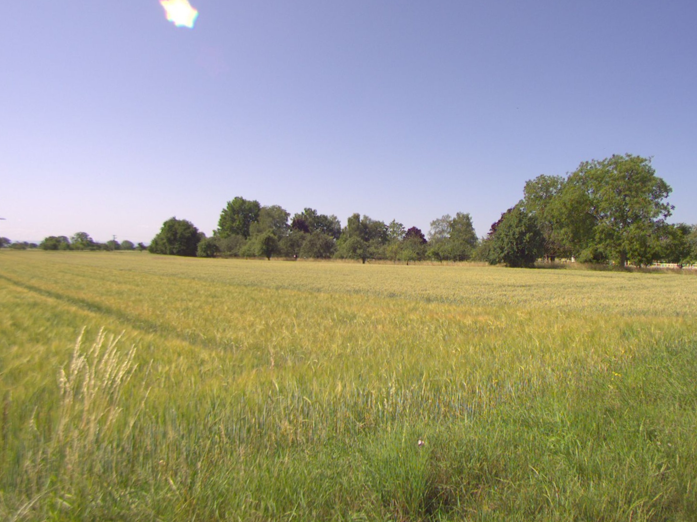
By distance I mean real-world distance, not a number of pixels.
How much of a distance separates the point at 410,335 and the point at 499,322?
82.8 inches

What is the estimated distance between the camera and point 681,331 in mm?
7473

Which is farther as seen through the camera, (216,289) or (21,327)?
(216,289)

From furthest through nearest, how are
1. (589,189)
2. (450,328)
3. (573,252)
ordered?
1. (573,252)
2. (589,189)
3. (450,328)

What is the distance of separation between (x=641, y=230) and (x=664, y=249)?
624cm

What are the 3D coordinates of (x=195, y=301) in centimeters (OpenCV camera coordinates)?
(-518, 134, 1651)

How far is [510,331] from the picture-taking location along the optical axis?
862cm

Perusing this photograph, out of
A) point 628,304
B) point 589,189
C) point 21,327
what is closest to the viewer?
point 21,327

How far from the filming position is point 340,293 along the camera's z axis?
785 inches

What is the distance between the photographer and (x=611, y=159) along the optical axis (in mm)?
59133

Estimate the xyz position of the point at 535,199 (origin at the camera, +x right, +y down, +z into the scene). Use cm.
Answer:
(3050, -965, 7526)

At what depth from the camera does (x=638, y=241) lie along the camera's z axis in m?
53.2

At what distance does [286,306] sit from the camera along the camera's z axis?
49.2 ft

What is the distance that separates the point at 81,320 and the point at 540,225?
236 ft

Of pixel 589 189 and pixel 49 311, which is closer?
pixel 49 311

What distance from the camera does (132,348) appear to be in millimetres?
7825

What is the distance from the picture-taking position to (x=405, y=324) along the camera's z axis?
10693 mm

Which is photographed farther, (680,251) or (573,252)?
(573,252)

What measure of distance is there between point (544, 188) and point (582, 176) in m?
17.4

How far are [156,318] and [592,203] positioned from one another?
56979mm

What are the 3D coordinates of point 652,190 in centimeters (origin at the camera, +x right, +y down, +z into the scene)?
(3593, -806, 5351)

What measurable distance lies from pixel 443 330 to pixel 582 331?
271 cm

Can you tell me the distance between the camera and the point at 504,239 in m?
61.2
